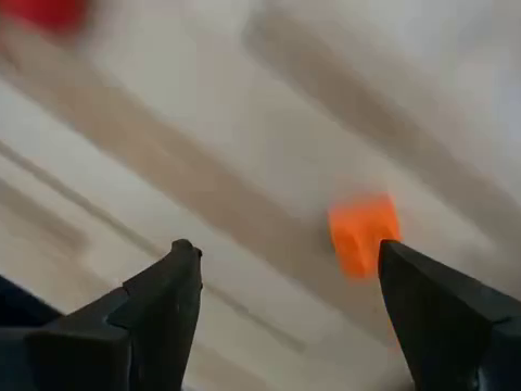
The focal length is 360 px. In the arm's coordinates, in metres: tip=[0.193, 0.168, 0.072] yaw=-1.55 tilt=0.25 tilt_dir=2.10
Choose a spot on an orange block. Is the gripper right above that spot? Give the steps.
Orange block: pixel (363, 221)
Where the gripper would land: (310, 165)
Offset right in the picture ≈ 0.029 m
Offset up in the picture ≈ -0.028 m
Picture right, in the arm's axes = (cos(yaw), sin(yaw)) = (cos(-1.55), sin(-1.55)) = (0.021, -1.000)
Picture up, in the arm's axes = (-sin(yaw), cos(yaw)) = (1.000, 0.021)
Move = offset right × picture right + offset up × picture up = 0.029 × (0.021, -1.000) + (-0.028) × (1.000, 0.021) = (-0.027, -0.030) m
Goal = tip + move = (0.193, 0.168) + (-0.027, -0.030) = (0.166, 0.138) m
Distance to move = √((-0.027)² + (-0.030)²) = 0.040 m
Lined up (within 0.02 m)? 0.040 ≥ 0.02, so no
